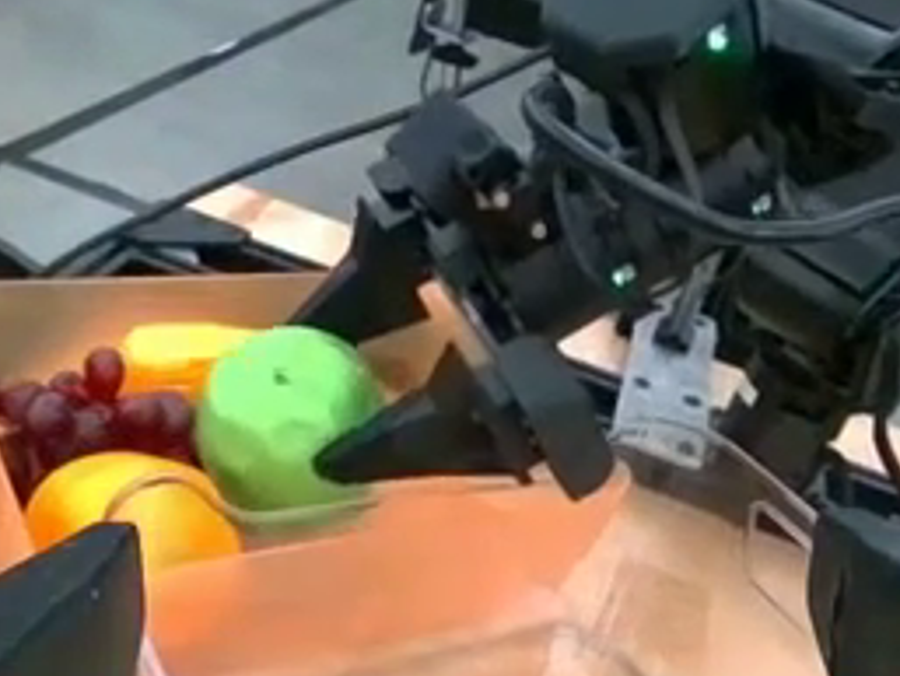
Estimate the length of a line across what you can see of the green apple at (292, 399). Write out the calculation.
Physical size ≈ 7.3 cm
Edge pixels: (258, 508), (314, 331)
Size in pixels = sqrt((314 - 258)^2 + (508 - 331)^2) = 186 px
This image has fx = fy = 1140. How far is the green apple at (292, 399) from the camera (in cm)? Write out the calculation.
Distance from the camera = focal length * physical size / size in pixels = 1140 * 7.3 / 186 = 44.7 cm
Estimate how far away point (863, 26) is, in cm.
40.9
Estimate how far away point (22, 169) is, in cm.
260.1
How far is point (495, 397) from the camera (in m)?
0.389
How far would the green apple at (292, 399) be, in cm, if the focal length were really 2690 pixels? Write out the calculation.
Distance from the camera = focal length * physical size / size in pixels = 2690 * 7.3 / 186 = 105.6 cm
